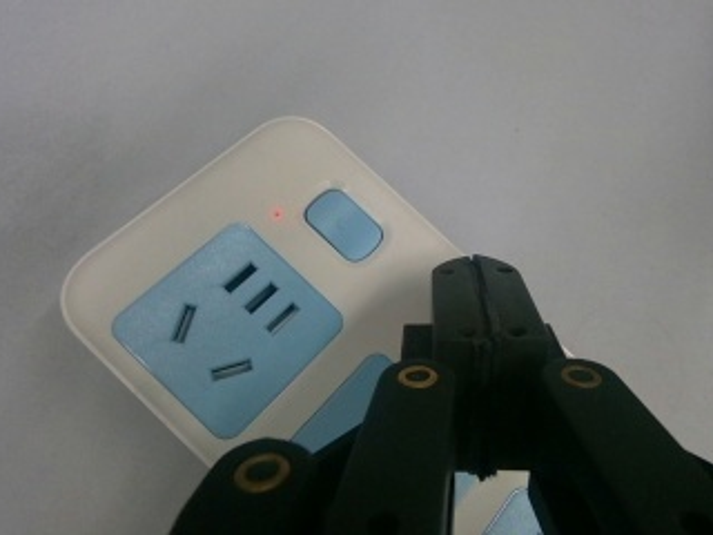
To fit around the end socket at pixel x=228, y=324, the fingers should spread 3cm.
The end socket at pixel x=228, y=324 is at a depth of 10cm.
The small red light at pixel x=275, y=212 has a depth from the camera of 11cm.
